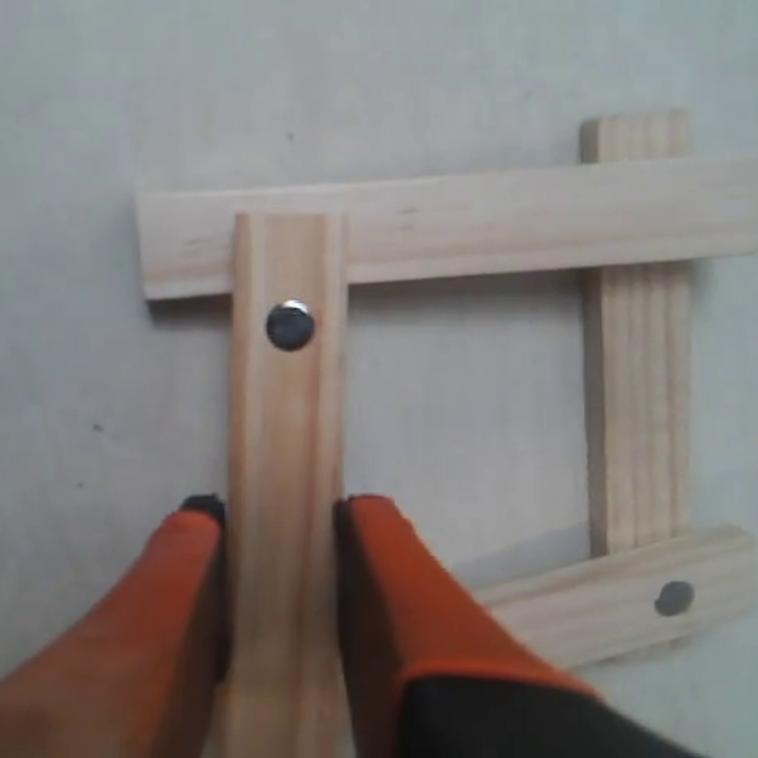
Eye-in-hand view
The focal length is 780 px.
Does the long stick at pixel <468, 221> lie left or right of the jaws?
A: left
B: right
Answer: B
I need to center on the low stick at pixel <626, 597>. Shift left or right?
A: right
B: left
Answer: A
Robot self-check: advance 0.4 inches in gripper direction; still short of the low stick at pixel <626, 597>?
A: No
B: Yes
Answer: B
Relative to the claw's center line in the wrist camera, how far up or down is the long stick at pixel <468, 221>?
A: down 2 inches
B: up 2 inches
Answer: B
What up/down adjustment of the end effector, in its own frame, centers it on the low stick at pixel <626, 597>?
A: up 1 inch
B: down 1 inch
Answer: B
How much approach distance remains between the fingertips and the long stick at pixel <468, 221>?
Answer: 1 inch
